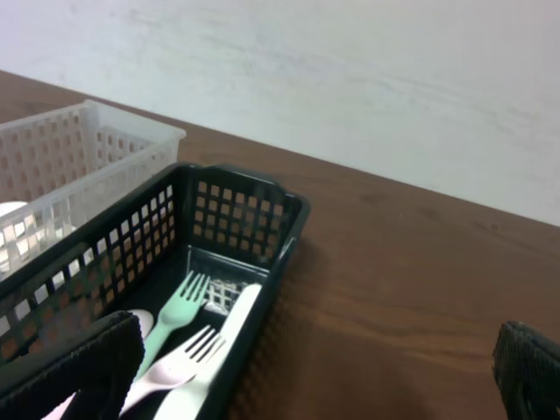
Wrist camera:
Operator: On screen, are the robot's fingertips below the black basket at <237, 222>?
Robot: Yes
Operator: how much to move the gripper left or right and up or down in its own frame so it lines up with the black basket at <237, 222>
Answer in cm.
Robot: 7.3 centimetres left, then 8.5 centimetres down
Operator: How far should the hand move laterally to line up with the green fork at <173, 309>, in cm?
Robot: 11.0 centimetres left
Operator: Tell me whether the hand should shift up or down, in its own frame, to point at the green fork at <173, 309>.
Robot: Down
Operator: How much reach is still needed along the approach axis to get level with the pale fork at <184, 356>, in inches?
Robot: 4.8 inches
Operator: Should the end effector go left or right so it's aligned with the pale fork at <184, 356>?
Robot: Left
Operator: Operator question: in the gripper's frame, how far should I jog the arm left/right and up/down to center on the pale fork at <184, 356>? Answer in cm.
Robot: 9.1 centimetres left, then 13.0 centimetres down
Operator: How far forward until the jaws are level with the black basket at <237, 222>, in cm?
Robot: 24.0 centimetres
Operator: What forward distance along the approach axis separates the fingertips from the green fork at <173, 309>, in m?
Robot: 0.159 metres
